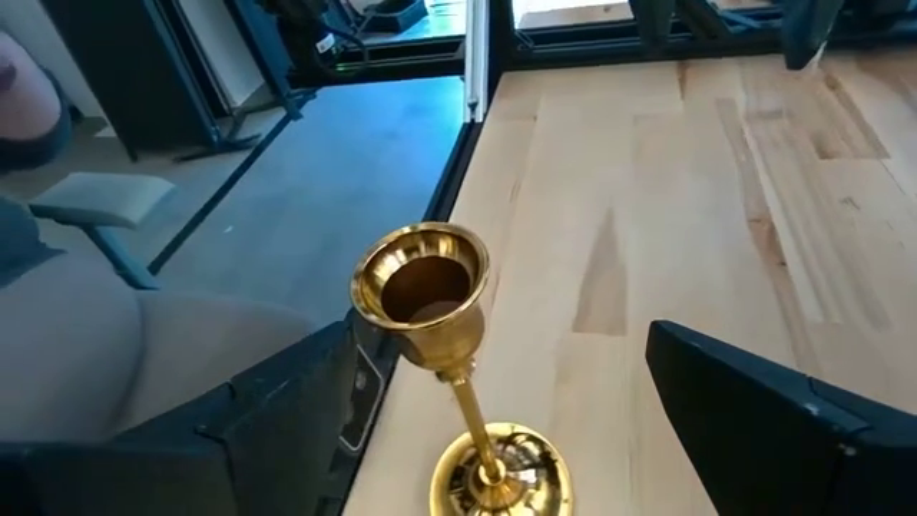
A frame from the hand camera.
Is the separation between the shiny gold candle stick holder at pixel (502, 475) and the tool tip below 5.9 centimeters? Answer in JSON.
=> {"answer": false}
